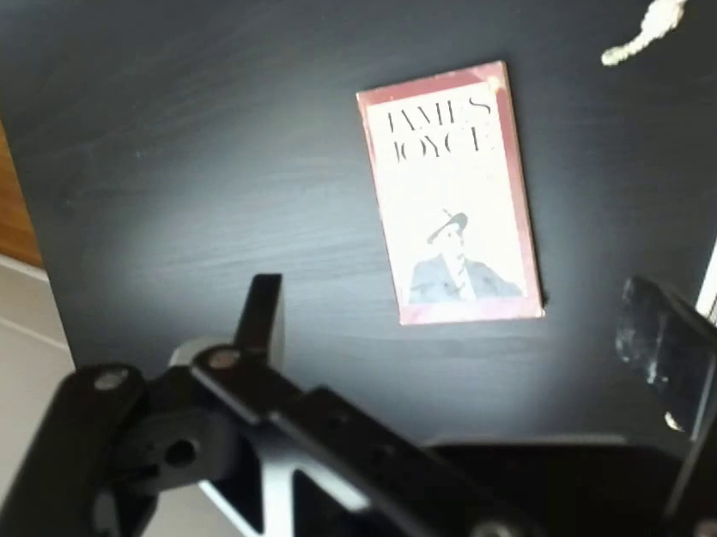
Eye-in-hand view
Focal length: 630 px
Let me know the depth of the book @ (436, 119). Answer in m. Roughly 0.452 meters.
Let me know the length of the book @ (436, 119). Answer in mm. Maybe 185 millimeters.
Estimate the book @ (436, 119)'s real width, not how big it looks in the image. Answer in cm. About 10.8 centimeters, judging by the image.
